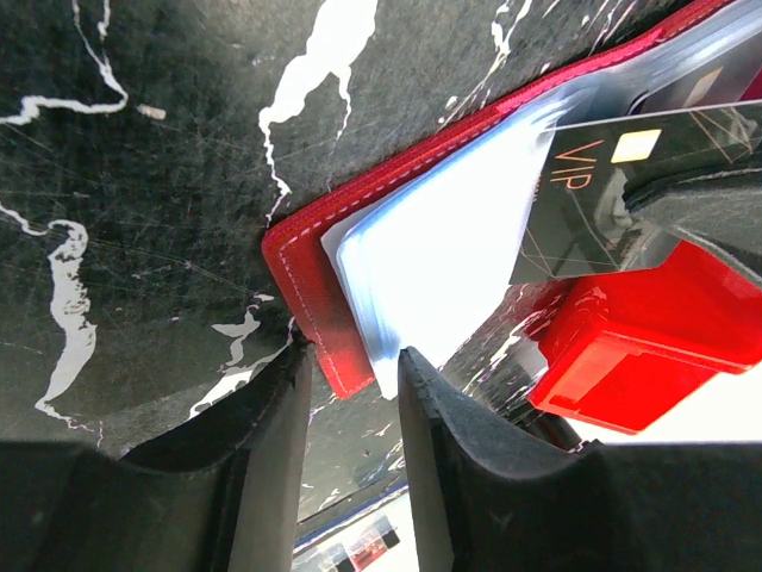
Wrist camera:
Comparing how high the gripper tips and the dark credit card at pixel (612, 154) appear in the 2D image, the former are lower.
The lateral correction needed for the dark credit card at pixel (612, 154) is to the right.
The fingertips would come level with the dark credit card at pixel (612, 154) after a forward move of 2.6 cm.
